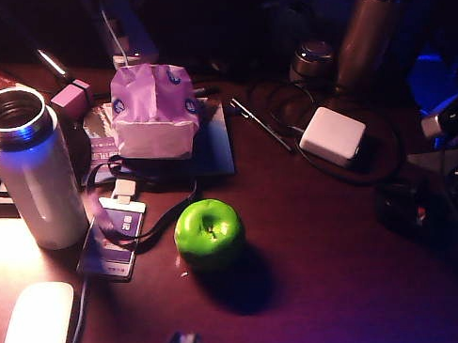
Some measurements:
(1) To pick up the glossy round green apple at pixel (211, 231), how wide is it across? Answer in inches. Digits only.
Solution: 3.0
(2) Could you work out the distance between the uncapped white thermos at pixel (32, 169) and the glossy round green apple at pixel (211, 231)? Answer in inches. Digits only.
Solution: 7.5
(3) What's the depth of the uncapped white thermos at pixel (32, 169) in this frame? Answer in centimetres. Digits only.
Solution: 39.7
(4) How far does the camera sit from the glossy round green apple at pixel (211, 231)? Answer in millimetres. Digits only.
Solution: 472
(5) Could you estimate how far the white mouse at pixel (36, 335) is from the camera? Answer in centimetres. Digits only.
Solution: 43.6
